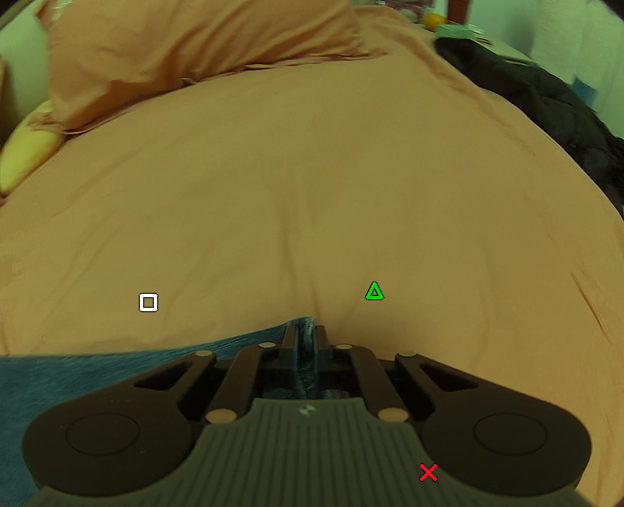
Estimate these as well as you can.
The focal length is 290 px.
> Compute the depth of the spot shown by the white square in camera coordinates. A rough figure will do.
197 mm.
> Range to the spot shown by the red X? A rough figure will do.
38 mm.
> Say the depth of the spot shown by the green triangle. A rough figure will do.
191 mm.
